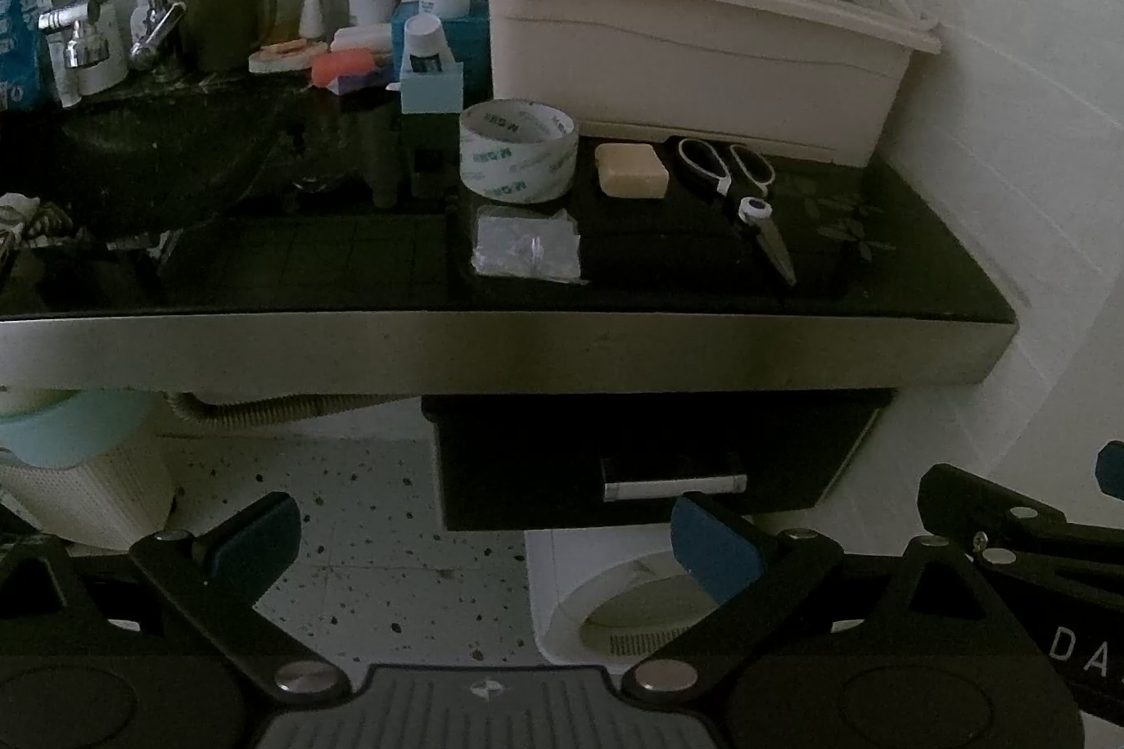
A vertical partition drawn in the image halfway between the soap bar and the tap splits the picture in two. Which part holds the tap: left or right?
Left
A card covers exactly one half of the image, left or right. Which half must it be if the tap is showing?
Right
